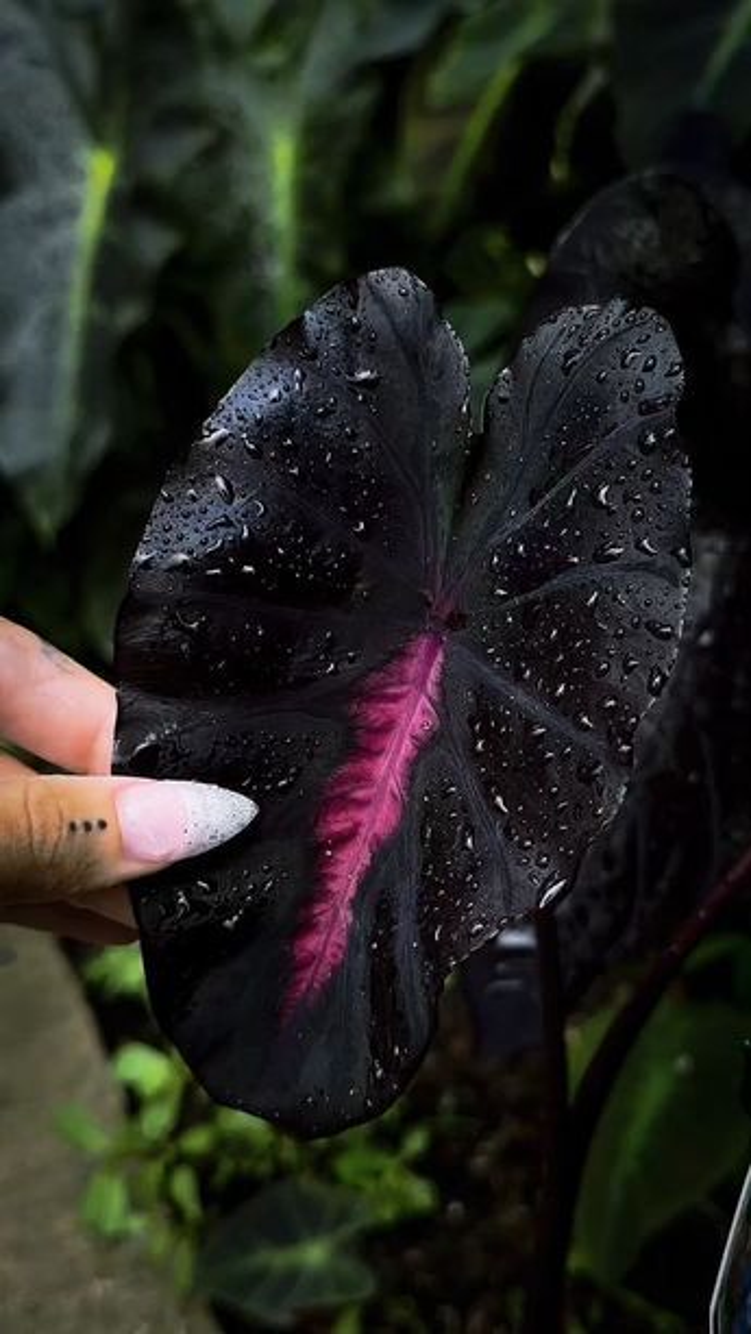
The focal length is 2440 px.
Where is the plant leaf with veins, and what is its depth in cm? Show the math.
Location: (392, 675)
Edges: (249, 1106), (569, 310)
Size in the image = √((569 − 249)² + (1106 − 310)²) = 858 px
Actual size ≈ 15.2 cm
Depth = focal length × actual size / size in the image = 2440 × 15.2 / 858 = 43.2 cm
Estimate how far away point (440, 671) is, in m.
0.439
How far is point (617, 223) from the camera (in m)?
0.569
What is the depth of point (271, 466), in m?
0.446
